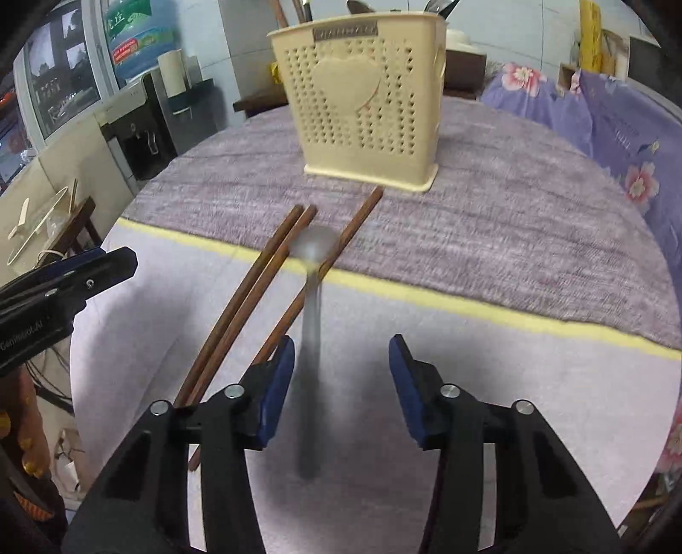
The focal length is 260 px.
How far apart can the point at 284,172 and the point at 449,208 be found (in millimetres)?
179

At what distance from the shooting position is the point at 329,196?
0.752ft

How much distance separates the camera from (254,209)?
0.233 m

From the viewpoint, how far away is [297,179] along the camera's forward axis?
25.8 cm

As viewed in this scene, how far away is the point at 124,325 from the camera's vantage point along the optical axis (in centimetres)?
16.3

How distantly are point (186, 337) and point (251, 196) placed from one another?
0.157 m

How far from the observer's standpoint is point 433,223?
0.192 meters

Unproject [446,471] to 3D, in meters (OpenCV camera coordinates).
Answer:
(0.024, 0.046, 0.045)

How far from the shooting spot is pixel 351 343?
140 millimetres

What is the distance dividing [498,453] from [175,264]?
25.3 centimetres

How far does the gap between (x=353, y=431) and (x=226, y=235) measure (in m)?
0.184

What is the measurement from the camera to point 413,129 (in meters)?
0.180

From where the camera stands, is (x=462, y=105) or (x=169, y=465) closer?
(x=169, y=465)

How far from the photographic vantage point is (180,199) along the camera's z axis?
278 millimetres

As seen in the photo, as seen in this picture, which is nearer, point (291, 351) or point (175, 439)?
point (175, 439)

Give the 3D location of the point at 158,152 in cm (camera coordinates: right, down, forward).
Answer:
(-67.8, -45.3, 71.8)

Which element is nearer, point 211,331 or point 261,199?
point 211,331

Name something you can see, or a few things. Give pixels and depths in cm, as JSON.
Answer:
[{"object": "cream perforated utensil holder", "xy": [367, 107], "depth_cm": 17.8}, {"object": "metal spoon", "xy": [313, 290], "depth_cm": 16.4}]
